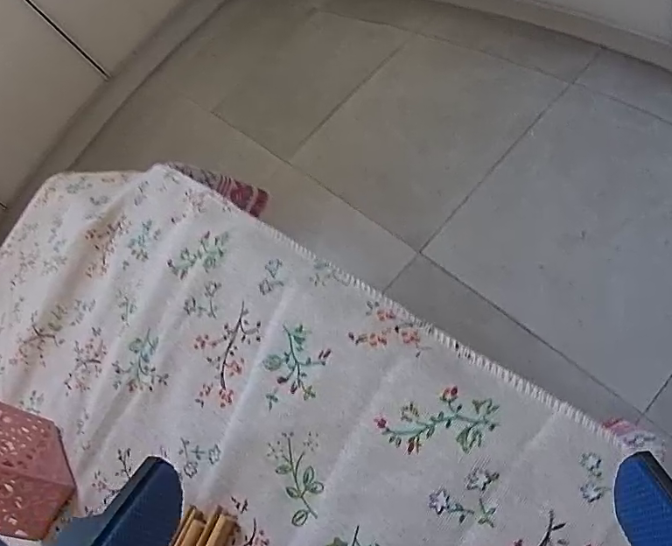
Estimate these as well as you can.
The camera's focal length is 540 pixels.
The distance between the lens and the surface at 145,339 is 13.6 inches.
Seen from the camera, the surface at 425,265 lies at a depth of 23.1 inches.
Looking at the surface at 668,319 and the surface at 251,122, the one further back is the surface at 251,122.
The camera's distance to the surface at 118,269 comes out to 15.9 inches.
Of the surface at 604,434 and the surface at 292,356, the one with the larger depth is the surface at 292,356.
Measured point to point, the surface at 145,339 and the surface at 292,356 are 5.0 inches apart.
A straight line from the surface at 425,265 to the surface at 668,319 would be 10.4 inches long.
